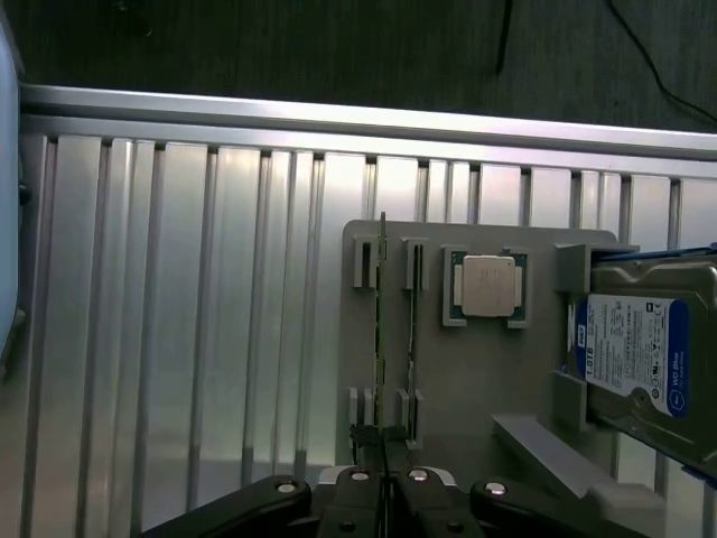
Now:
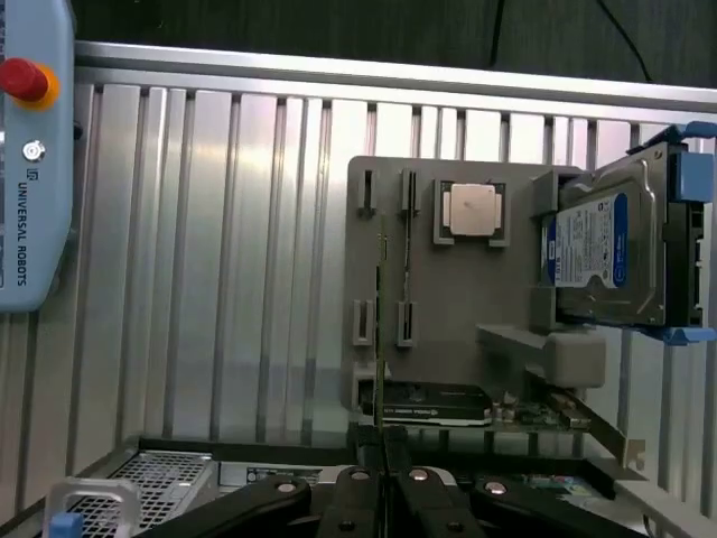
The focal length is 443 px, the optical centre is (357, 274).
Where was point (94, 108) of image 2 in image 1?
[48, 162]
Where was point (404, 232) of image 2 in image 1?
[409, 310]
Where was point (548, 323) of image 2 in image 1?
[577, 423]
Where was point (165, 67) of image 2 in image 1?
[130, 115]
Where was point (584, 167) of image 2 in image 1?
[617, 231]
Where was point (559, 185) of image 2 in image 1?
[592, 263]
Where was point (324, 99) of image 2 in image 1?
[315, 151]
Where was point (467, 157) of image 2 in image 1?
[482, 218]
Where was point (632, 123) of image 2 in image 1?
[672, 178]
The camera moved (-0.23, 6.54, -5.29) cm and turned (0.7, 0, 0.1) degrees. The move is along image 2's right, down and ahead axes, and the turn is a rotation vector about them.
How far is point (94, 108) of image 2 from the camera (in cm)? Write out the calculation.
In image 1: (48, 162)
Lens distortion: small
Without the rotation = (48, 162) rotated by (-0.7, 0, -0.1) degrees = (49, 168)
Disparity in y = 168 − 108 = 60 px
Pixels from centre = 168 − 274 = -106 px
Depth = (focal length × move down − pixels from centre × move ahead) / disparity = (443 × 6.54 − (-106) × (-5.29)) / 60 = (2897.22 − 560.74) / 60 = 2336.48 / 60 = 38.9 cm
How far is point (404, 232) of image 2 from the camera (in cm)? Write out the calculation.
In image 1: (409, 310)
Lens distortion: small
Without the rotation = (409, 310) rotated by (-0.7, 0, -0.1) degrees = (409, 315)
Disparity in y = 315 − 232 = 83 px
Pixels from centre = 315 − 274 = 41 px
Depth = (focal length × move down − pixels from centre × move ahead) / disparity = (443 × 6.54 − 41 × (-5.29)) / 83 = (2897.22 − (-216.89)) / 83 = 3114.11 / 83 = 37.5 cm
